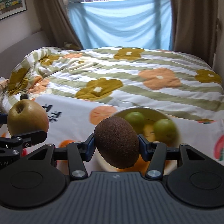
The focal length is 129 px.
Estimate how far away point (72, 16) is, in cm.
138.4
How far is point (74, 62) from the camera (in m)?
1.140
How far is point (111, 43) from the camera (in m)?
1.544
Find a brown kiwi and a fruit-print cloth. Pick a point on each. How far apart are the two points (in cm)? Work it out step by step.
Brown kiwi: pixel (116, 142), depth ≈ 11.5 cm
Fruit-print cloth: pixel (79, 117), depth ≈ 39.4 cm
Gap in the image plane ≈ 11.5 cm
Depth gap = 39.4 - 11.5 = 27.9 cm
Total distance = √(gap in the image plane² + depth gap²) = √(11.5² + 27.9²) = 30.2 cm
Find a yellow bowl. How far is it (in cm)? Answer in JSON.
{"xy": [178, 136], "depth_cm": 26.7}
